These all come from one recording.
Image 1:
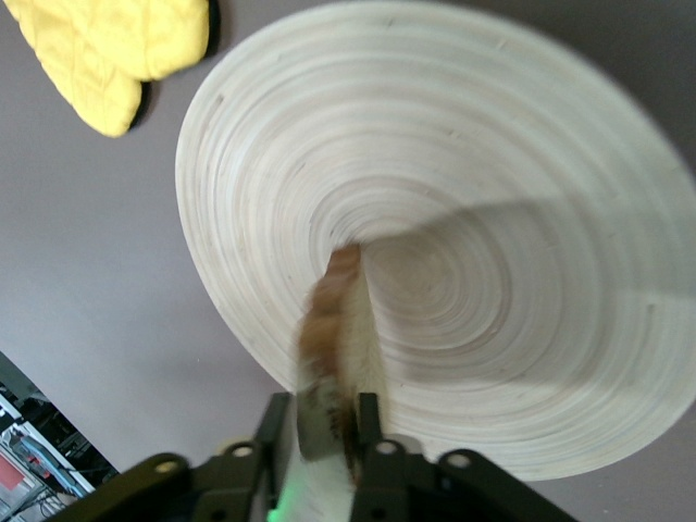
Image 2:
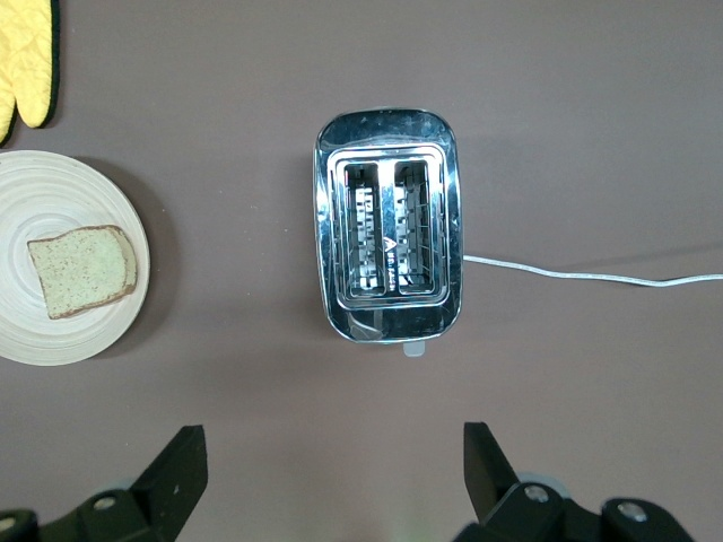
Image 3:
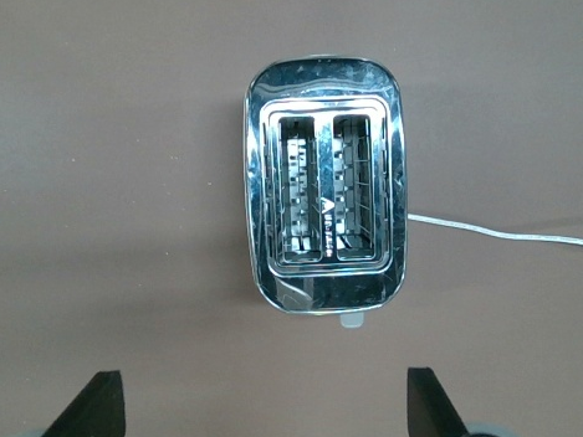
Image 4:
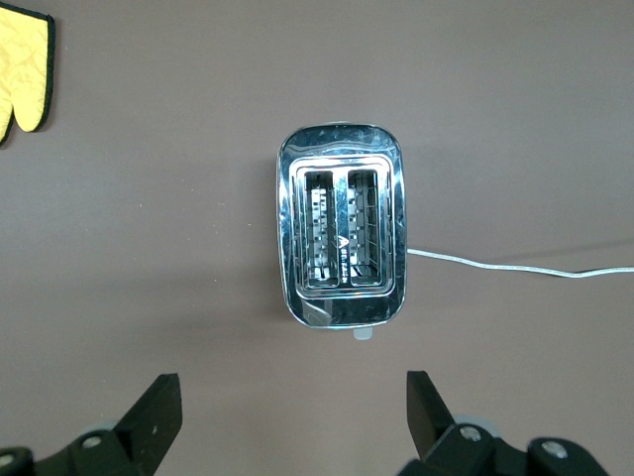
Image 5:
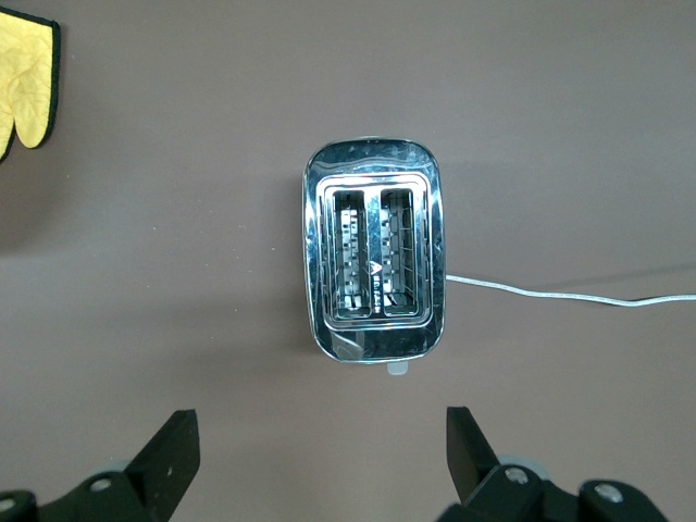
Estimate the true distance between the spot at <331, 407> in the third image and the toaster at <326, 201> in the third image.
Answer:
353 mm
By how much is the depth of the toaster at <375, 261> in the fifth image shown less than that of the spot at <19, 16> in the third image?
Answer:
151 mm
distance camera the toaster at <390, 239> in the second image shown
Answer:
461 mm
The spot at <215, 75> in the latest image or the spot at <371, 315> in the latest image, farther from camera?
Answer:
the spot at <215, 75> in the latest image
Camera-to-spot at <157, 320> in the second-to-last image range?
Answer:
647 mm
